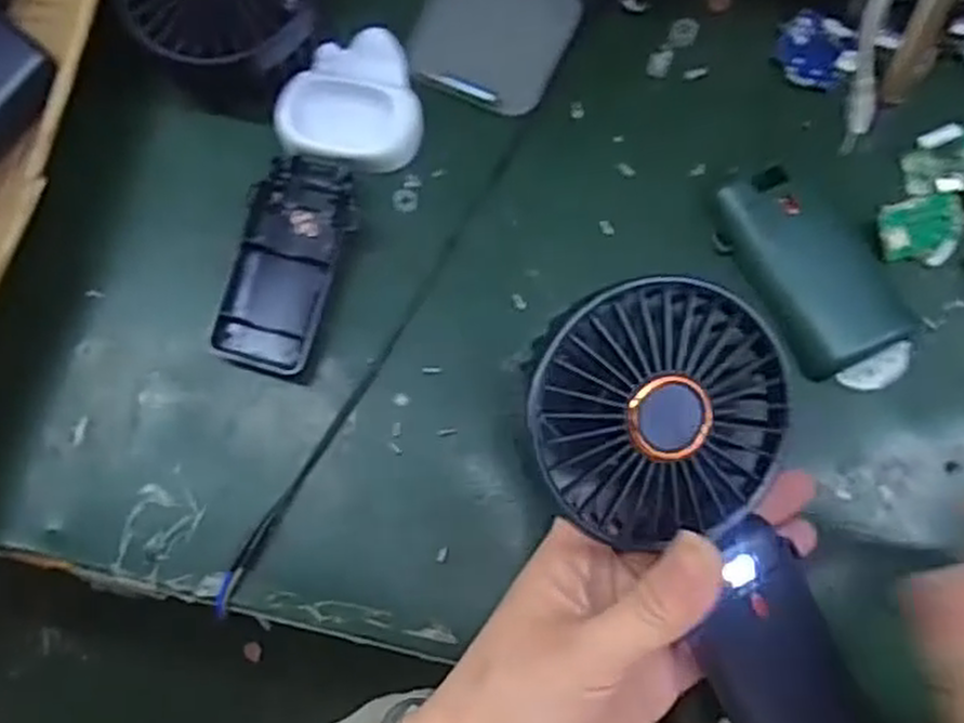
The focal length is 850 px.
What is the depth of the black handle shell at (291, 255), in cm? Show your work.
Opposite edges: (318, 161), (253, 371)
Actual span ≈ 9.7 cm
Apparent span = √((318 − 253)² + (371 − 161)²) = 220 px
Distance = focal length × actual span ÷ apparent span = 850 × 9.7 ÷ 220 = 37.5 cm
